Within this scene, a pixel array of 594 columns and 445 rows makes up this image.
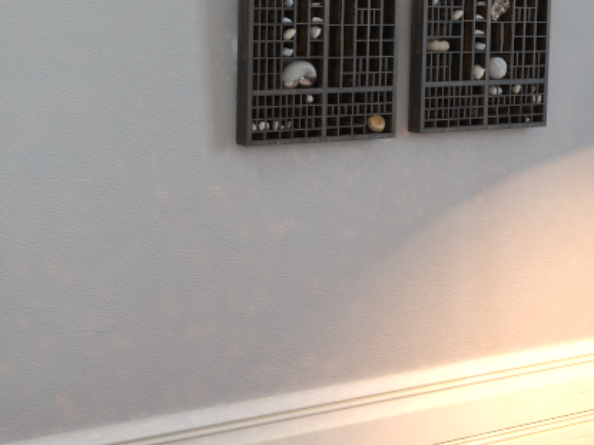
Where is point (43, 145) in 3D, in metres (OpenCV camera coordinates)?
(-0.60, -0.18, 3.00)

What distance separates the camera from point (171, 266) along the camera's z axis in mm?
3221

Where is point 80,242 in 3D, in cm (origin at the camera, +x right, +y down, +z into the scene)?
(-52, 5, 308)

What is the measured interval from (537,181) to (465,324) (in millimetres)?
486

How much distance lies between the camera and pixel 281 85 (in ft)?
10.7

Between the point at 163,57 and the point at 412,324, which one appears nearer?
the point at 163,57

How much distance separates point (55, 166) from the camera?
9.93 feet

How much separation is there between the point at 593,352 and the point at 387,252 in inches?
33.6

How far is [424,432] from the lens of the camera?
366 centimetres

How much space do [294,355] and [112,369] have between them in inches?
20.6

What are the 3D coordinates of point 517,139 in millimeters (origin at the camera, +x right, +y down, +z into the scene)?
(656, -247, 3769)

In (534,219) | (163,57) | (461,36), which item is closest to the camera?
(163,57)

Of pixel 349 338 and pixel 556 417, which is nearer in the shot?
pixel 349 338

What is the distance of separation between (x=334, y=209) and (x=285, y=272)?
220mm

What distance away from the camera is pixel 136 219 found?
316 cm

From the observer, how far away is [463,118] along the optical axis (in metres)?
3.58

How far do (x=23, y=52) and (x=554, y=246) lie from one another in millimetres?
1776

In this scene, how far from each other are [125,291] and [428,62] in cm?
105

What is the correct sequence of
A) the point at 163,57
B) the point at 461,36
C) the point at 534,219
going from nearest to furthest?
the point at 163,57, the point at 461,36, the point at 534,219

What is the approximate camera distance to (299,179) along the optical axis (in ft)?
11.1

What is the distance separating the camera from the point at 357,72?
11.0ft

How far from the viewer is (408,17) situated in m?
3.51
